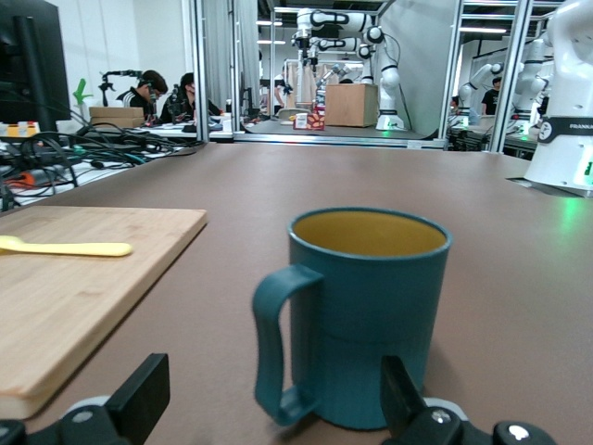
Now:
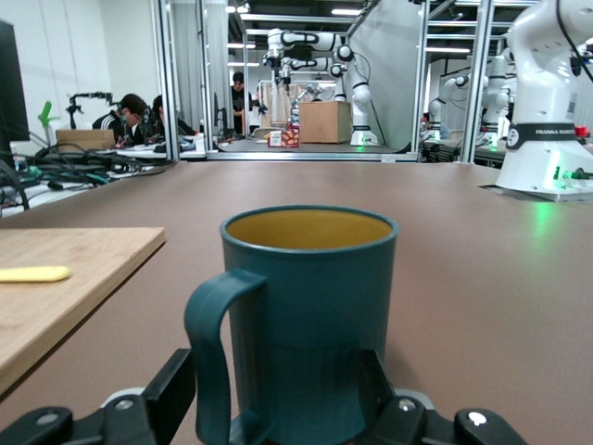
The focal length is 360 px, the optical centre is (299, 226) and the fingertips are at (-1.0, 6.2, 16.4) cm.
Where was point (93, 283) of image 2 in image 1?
[153, 259]
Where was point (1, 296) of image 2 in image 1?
[79, 267]
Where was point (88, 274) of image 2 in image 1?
[147, 251]
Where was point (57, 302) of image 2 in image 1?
[127, 275]
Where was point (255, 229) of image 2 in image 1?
[315, 229]
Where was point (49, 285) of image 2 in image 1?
[116, 259]
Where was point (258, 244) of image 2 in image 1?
[319, 245]
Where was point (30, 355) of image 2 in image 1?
[112, 319]
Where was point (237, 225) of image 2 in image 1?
[301, 225]
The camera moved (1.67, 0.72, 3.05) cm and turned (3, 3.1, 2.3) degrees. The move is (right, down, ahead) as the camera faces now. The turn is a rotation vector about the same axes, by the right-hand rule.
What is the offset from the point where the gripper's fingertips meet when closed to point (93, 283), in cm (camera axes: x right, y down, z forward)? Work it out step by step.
Match in image 1: (153, 259)
Lens distortion: small
Corrected for the turn = (153, 259) rotated by (-3, -3.1, -2.3) degrees = (131, 286)
Shift in x = 131 − 93 = 38 px
Pixels from centre = 131 − 299 = -168 px
Depth = (focal length × move right − pixels from centre × move ahead) / shift = (360 × 1.67 − (-168) × 3.05) / 38 = (601.2 − (-512.4)) / 38 = 1113.6 / 38 = 29.3 cm
Right of the camera ≈ -17.0 cm
Down from the camera ≈ 4.7 cm
Offset = (right, down, depth) − fingertips = (-17.0, 4.7, 29.3) − (-1.0, 6.2, 16.4) = (-16.0, -1.5, 12.9) cm
Between the fingers? no
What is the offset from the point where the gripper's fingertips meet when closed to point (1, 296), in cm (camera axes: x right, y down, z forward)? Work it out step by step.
Match in image 1: (79, 267)
Lens distortion: small
Corrected for the turn = (79, 267) rotated by (-3, -3.1, -2.3) degrees = (52, 298)
Shift in x = 52 − 1 = 51 px
Pixels from centre = 52 − 299 = -247 px
Depth = (focal length × move right − pixels from centre × move ahead) / shift = (360 × 1.67 − (-247) × 3.05) / 51 = (601.2 − (-753.35)) / 51 = 1354.55 / 51 = 26.6 cm
Right of the camera ≈ -22.3 cm
Down from the camera ≈ 5.2 cm
Offset = (right, down, depth) − fingertips = (-22.3, 5.2, 26.6) − (-1.0, 6.2, 16.4) = (-21.3, -1.0, 10.2) cm
Between the fingers? no
